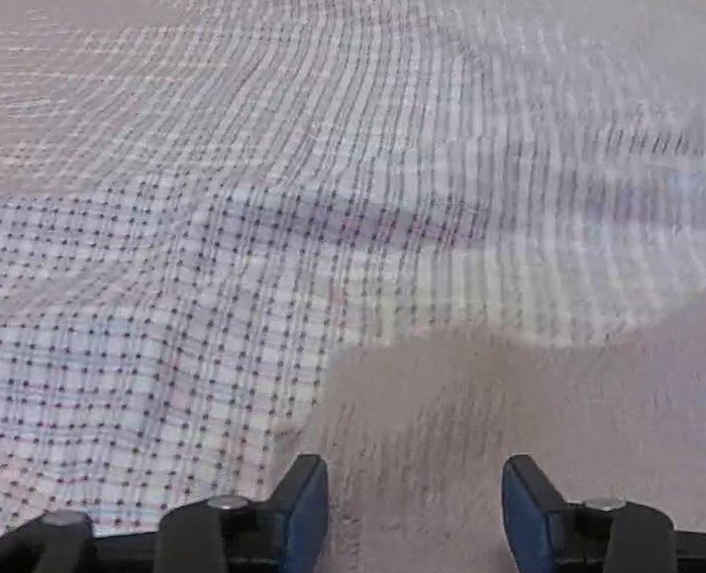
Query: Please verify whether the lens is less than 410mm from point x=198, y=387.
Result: Yes.
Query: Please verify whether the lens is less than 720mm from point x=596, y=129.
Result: Yes.
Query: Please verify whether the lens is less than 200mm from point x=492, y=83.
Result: No.
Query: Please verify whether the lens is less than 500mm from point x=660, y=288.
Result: Yes.
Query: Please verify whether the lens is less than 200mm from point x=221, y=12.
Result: No.
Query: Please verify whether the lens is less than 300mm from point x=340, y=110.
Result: No.
